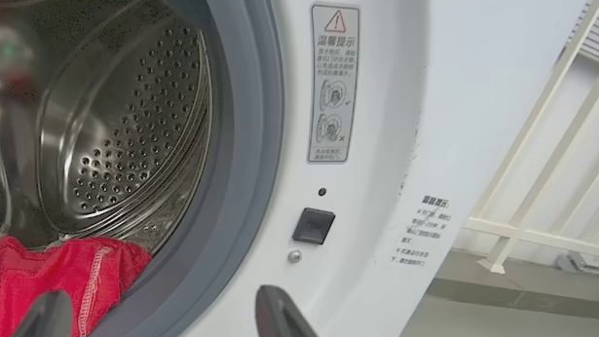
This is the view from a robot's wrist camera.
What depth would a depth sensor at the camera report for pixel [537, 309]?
1513 mm
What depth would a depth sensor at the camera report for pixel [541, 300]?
1511 mm
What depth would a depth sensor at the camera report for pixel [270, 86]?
240 mm
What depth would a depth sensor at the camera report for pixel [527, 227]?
1697 mm
